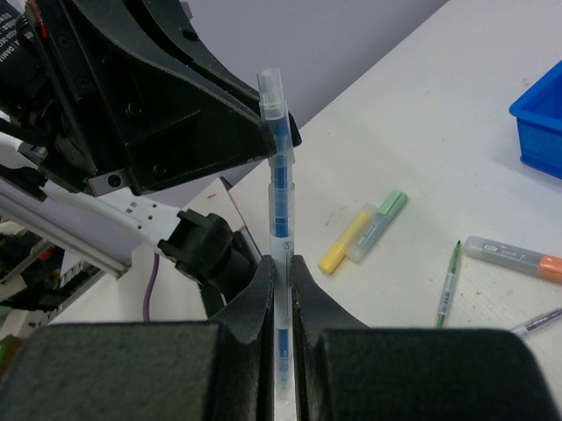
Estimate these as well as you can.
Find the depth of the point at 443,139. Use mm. The point at 443,139 sits about 502 mm away.
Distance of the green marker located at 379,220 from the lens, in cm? The depth is 46.5 cm.
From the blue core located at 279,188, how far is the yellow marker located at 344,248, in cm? Straight line: 35.8 cm.
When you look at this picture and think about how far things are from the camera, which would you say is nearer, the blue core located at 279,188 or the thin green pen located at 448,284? The blue core is closer.
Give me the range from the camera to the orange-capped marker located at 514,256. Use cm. Roughly 34.8 cm from the viewpoint.
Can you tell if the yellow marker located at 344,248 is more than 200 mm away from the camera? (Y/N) Y.
